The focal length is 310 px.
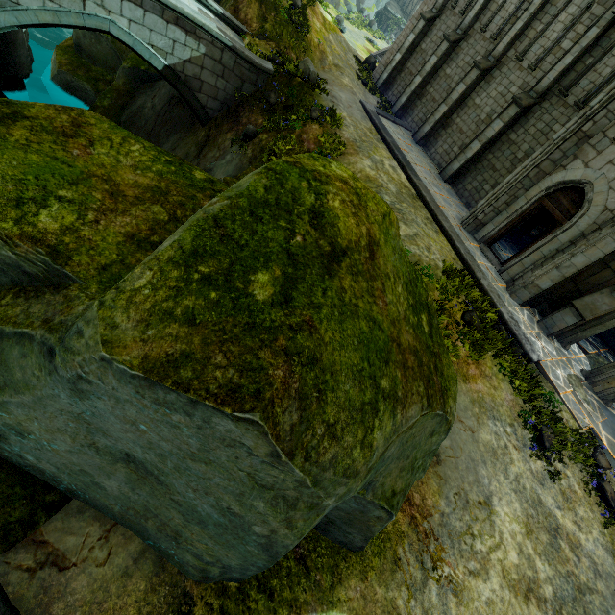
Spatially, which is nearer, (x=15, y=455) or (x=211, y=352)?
(x=211, y=352)

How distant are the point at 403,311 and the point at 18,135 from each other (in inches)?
195

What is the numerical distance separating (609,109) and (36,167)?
1526cm

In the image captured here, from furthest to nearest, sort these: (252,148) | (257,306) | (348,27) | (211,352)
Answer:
(348,27), (252,148), (257,306), (211,352)

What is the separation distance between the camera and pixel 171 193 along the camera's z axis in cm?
414

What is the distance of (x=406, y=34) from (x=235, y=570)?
91.1ft

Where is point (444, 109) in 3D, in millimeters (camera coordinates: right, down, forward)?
(7542, -10930, 16938)

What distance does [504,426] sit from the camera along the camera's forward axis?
798cm

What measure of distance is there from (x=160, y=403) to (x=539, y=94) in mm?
18893

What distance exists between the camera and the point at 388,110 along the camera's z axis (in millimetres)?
18641

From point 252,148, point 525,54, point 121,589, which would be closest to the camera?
point 121,589

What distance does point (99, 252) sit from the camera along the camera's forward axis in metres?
3.28

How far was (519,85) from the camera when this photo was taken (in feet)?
47.7

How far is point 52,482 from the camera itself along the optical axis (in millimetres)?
3547

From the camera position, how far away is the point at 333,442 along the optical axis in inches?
103

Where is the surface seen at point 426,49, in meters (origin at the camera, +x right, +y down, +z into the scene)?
(7.29, -15.85, 18.89)

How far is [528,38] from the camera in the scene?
14.3m

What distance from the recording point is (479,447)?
715cm

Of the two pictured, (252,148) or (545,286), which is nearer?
(545,286)

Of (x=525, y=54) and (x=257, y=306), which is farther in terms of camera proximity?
(x=525, y=54)

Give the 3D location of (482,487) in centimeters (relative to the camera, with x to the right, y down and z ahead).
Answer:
(372, 382, 652)

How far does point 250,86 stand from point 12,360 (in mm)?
15045

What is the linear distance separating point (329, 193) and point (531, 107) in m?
16.6
